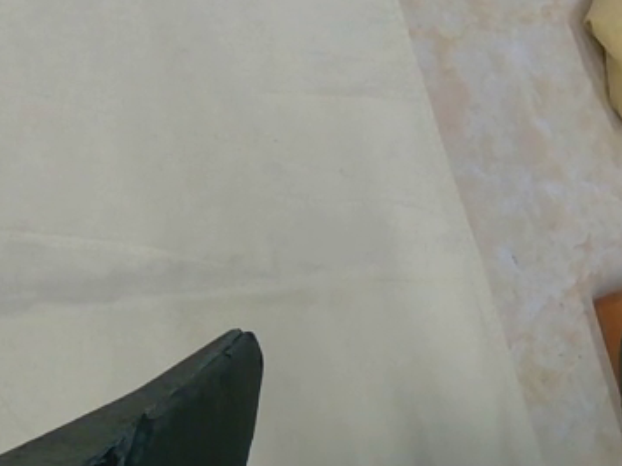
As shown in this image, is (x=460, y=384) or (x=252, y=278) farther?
(x=460, y=384)

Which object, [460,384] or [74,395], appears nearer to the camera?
[74,395]

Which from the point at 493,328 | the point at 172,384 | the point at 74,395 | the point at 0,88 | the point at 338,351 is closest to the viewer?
the point at 172,384

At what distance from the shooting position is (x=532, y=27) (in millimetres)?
667

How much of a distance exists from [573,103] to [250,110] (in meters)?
0.32

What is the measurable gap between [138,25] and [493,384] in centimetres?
33.3

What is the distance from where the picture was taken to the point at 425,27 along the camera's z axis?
0.60 metres

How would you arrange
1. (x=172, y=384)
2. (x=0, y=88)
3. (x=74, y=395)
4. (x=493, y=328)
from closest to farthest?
(x=172, y=384)
(x=74, y=395)
(x=0, y=88)
(x=493, y=328)

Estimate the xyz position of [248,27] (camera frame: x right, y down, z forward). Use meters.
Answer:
(-0.039, -0.139, 0.523)

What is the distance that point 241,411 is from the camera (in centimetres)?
13.8

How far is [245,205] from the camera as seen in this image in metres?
0.48

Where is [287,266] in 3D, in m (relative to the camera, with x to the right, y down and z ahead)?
(-0.013, 0.021, 0.481)

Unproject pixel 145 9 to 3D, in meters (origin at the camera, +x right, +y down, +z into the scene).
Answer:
(-0.100, -0.139, 0.492)

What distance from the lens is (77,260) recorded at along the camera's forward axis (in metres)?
0.43

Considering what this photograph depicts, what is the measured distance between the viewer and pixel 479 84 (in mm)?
611

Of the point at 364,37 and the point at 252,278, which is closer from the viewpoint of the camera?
the point at 252,278

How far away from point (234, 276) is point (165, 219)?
0.05m

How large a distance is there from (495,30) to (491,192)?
157 mm

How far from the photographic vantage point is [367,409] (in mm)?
476

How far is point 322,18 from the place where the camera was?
554 millimetres

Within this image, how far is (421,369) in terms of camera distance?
0.50 meters

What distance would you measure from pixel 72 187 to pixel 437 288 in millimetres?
244

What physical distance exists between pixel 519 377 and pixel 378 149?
0.20 m
